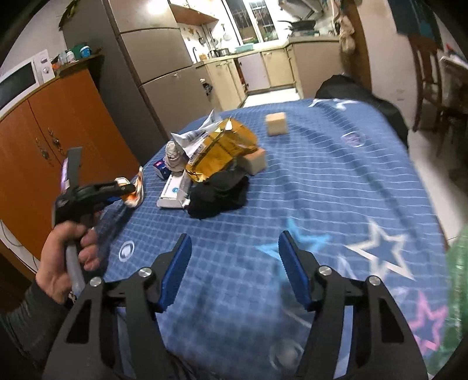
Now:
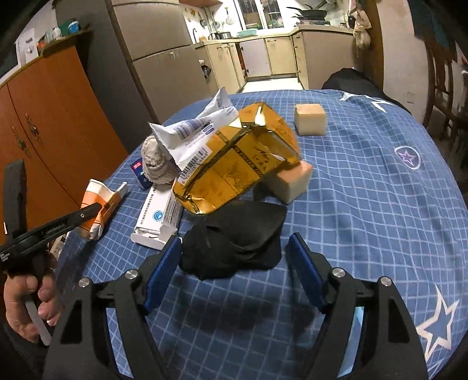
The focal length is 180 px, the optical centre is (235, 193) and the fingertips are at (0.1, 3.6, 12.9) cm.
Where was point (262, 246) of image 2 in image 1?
[232, 190]
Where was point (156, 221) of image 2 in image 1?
[174, 192]
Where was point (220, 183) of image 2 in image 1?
[211, 163]
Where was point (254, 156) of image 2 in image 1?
[228, 146]
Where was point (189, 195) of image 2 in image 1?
[194, 171]
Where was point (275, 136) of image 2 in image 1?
[238, 134]
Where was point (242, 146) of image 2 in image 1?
[221, 142]
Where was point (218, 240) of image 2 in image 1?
[208, 189]
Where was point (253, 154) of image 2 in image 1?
[227, 145]
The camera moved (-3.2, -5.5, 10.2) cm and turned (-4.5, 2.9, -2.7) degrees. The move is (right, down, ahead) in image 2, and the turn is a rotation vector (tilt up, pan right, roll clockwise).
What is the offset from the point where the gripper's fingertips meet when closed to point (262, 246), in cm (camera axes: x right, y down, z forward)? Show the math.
In image 1: (232, 190)
Lens distortion: small
With the camera's turn undone = (232, 190) rotated by (4.5, -2.9, 2.7) degrees = (223, 175)
Disparity in y = 175 − 246 = -71 px
Pixels from centre = 175 − 193 = -18 px
Depth = (focal length × move down − pixels from centre × move ahead) ÷ disparity = (180 × (-5.5) − (-18) × 10.2) ÷ (-71) = (-990 − (-183.6)) ÷ (-71) = -806.4 ÷ (-71) = 11.4 cm
Right of the camera ≈ 1.8 cm
Down from the camera ≈ 3.5 cm
From the fingertips = (right, down, depth) − fingertips = (1.8, 3.5, 11.4) − (0.1, 3.6, 12.9) = (1.7, -0.1, -1.5) cm
Is that point where the fingertips would close? yes
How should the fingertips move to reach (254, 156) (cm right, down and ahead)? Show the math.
In image 1: (228, 146)
Lens distortion: small
With the camera's turn undone = (228, 146) rotated by (4.5, -2.9, 2.7) degrees = (221, 130)
Disparity in x = 221 − 254 = -33 px
Pixels from centre = 221 − 235 = -14 px
Depth = (focal length × move right − pixels from centre × move ahead) ÷ disparity = (180 × (-3.2) − (-14) × 10.2) ÷ (-33) = (-576 − (-142.8)) ÷ (-33) = -433.2 ÷ (-33) = 13.1 cm
Right of the camera = (x − centre x) × depth ÷ focal length = (254 − 235) × 13.1 ÷ 180 = 1.4 cm
Down from the camera = (y − centre y) × depth ÷ focal length = (156 − 193) × 13.1 ÷ 180 = -2.7 cm
From the fingertips = (right, down, depth) − fingertips = (1.4, -2.7, 13.1) − (0.1, 3.6, 12.9) = (1.3, -6.3, 0.2) cm
Is that point where the fingertips would close? no
